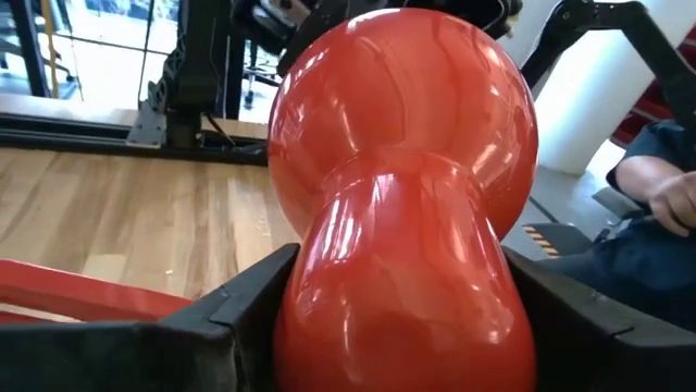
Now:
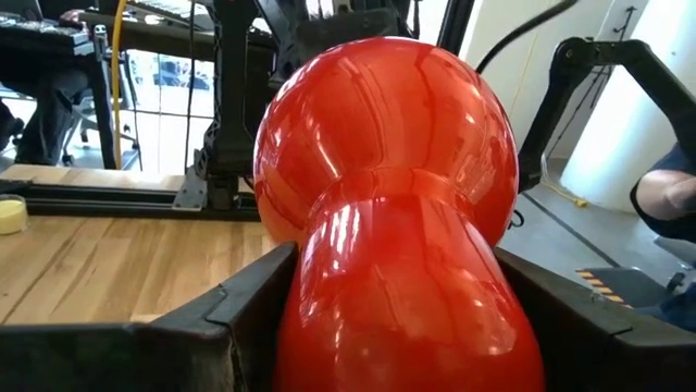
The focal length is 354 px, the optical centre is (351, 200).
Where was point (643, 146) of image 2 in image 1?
[590, 112]
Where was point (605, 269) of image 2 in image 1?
[545, 224]
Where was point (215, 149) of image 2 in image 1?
[177, 83]
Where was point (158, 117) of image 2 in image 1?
[99, 46]
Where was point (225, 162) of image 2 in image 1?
[188, 99]
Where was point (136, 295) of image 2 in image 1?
[92, 234]
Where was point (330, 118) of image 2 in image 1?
moved
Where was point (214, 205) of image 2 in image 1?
[175, 143]
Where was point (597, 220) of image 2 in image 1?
[542, 180]
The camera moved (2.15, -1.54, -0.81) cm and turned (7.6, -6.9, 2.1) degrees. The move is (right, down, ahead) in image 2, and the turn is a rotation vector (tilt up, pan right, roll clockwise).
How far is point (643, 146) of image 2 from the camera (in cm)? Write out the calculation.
Match in image 1: (590, 112)
Lens distortion: small
Corrected for the turn = (590, 112) rotated by (-7.6, 6.9, -2.1) degrees = (647, 145)
Parallax in x = 647 - 643 = 4 px, too small to triangulate
Estimated depth ≈ 262.0 cm
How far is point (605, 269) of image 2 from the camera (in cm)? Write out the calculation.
Match in image 1: (545, 224)
Lens distortion: small
Corrected for the turn = (545, 224) rotated by (-7.6, 6.9, -2.1) degrees = (611, 267)
Parallax in x = 611 - 605 = 6 px, too small to triangulate
Estimated depth ≈ 218.9 cm
